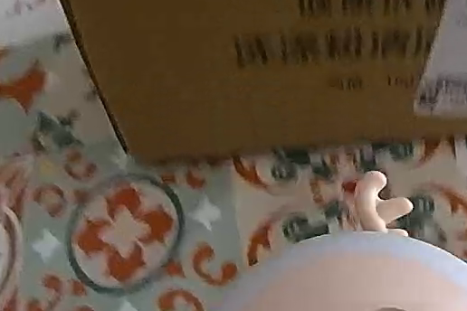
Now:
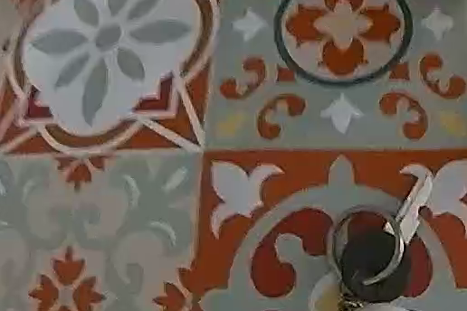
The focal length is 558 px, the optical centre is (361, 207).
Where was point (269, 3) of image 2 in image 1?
[61, 221]
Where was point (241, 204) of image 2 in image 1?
out of view
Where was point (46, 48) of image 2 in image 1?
out of view
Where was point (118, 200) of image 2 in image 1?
out of view
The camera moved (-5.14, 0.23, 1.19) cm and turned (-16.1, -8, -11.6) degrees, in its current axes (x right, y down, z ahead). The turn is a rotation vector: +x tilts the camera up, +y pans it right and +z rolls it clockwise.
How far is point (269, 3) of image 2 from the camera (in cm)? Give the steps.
Same point in image 1: (61, 221)
Lens distortion: too large to triangulate
Estimated depth ≈ 19.7 cm
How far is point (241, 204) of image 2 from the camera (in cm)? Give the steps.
Same point in image 1: out of view, so can't triangulate
Estimated depth ≈ 17.4 cm
